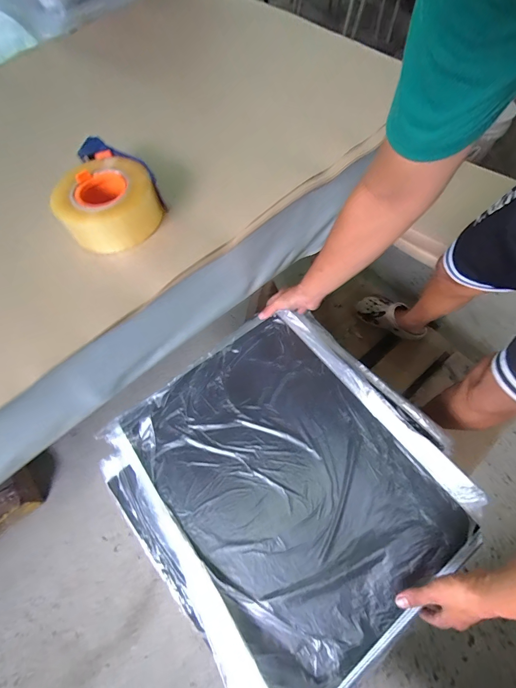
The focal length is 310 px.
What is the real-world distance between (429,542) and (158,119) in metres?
1.457

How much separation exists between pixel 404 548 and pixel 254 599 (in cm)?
23.7

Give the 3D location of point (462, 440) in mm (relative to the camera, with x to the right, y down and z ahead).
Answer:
(565, 266, 853)

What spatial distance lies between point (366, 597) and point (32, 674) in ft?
3.366

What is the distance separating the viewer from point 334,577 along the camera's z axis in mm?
465

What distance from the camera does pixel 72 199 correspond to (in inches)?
15.83

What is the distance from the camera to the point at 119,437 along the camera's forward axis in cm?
55.1

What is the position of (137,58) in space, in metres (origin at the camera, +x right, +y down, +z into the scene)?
(-0.361, -0.851, 0.919)

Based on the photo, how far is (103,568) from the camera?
0.953 metres

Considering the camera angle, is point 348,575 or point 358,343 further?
point 358,343

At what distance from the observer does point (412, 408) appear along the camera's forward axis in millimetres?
602

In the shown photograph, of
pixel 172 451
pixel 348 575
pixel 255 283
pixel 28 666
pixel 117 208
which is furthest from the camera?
pixel 28 666

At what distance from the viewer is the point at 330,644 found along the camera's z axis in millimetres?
434

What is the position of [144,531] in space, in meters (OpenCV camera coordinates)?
(-0.194, 0.321, 0.530)

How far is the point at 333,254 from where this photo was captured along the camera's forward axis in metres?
0.439

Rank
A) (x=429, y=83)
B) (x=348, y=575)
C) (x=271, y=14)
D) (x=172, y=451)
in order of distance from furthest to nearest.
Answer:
(x=271, y=14), (x=172, y=451), (x=348, y=575), (x=429, y=83)

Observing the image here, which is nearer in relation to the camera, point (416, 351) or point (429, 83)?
point (429, 83)

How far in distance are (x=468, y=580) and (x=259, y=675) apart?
29.8cm

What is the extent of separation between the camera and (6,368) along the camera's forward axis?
48.2cm

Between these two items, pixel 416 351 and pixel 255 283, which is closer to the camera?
pixel 255 283

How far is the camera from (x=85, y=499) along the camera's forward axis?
40.83 inches

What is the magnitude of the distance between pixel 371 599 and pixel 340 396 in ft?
0.986

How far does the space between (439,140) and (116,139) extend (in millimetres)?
1193
